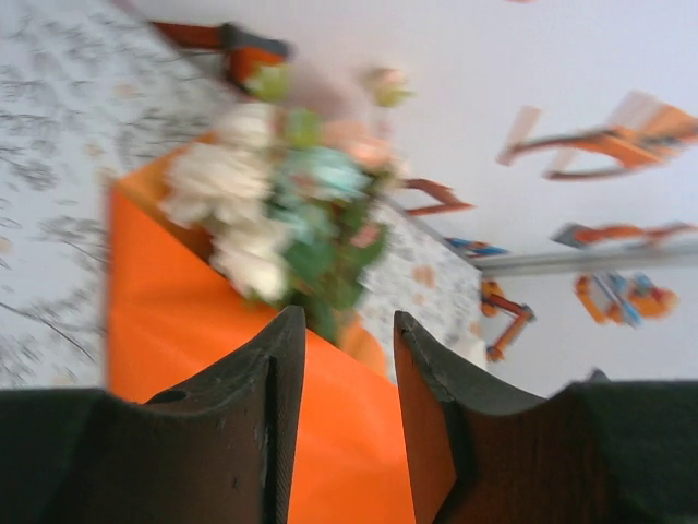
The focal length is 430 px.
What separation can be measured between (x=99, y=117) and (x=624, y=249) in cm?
89.2

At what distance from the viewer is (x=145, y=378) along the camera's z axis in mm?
293

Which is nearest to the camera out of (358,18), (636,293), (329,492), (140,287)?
(140,287)

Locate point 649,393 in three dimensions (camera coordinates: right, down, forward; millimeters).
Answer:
(24, 10, 33)

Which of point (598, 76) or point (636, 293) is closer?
point (598, 76)

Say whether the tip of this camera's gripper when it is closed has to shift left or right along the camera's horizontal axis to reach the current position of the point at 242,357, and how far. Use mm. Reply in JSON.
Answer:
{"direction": "left", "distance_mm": 25}

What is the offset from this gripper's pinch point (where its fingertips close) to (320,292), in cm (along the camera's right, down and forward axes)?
(-2.1, 0.4, 18.5)

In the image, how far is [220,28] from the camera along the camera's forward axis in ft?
1.167

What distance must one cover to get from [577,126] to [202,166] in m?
0.399

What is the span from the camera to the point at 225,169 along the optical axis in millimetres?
291

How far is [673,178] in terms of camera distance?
0.559 metres

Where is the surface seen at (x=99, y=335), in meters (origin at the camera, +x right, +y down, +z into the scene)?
(-0.162, 0.048, 0.280)

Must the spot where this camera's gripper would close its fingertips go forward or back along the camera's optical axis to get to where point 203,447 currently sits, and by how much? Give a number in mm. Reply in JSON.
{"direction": "back", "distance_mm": 100}

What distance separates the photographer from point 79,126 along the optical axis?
0.282m

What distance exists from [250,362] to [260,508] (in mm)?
30

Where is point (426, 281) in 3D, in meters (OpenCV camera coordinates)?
(0.136, 0.030, 0.708)

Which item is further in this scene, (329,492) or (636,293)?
(636,293)

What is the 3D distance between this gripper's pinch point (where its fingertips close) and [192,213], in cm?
19.1

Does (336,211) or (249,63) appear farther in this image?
(249,63)

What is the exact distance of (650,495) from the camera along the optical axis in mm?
28

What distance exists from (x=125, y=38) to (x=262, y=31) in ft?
0.348

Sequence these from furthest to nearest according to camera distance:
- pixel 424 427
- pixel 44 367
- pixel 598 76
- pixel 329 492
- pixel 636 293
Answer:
pixel 636 293 > pixel 598 76 > pixel 329 492 > pixel 44 367 > pixel 424 427

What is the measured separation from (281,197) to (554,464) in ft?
0.972

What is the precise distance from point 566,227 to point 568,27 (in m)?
0.479

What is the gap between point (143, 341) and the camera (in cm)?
29.4

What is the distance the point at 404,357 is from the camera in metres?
0.111

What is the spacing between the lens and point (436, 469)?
71 mm
